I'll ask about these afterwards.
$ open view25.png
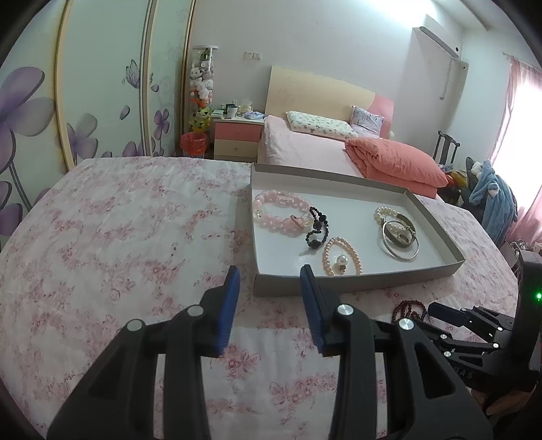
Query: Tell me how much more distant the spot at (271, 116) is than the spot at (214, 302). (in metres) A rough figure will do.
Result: That's about 1.8 meters.
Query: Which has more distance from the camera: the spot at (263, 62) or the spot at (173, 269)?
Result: That would be the spot at (263, 62).
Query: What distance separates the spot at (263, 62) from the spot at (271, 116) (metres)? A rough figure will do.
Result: That's roughly 0.6 meters.
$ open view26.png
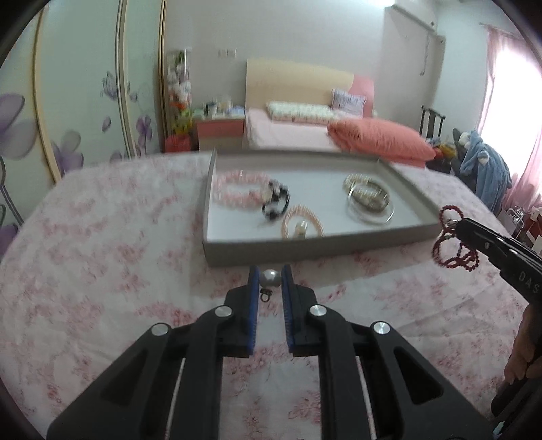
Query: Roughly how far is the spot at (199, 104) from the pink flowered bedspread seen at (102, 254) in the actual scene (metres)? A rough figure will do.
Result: 2.2 meters
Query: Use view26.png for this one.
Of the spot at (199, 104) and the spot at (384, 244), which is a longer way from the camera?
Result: It's the spot at (199, 104).
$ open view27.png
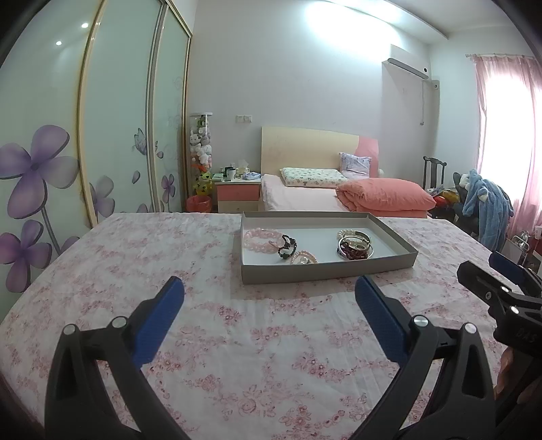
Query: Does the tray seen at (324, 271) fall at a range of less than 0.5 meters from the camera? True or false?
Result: true
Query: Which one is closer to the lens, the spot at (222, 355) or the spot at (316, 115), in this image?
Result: The spot at (222, 355) is closer to the camera.
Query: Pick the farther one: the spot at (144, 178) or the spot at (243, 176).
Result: The spot at (243, 176) is farther.
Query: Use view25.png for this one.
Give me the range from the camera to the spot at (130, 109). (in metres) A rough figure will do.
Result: 0.9 meters.
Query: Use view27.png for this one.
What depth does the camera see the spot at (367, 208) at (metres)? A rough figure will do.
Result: I'd estimate 1.3 meters.
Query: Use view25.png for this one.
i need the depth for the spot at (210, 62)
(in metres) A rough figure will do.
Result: Close to 1.4 meters.
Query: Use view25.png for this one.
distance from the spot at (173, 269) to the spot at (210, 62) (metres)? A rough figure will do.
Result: ~2.0 meters
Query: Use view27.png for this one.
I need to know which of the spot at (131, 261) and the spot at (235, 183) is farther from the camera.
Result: The spot at (235, 183) is farther.
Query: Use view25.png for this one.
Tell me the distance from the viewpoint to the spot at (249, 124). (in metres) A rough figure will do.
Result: Estimated at 1.7 meters.
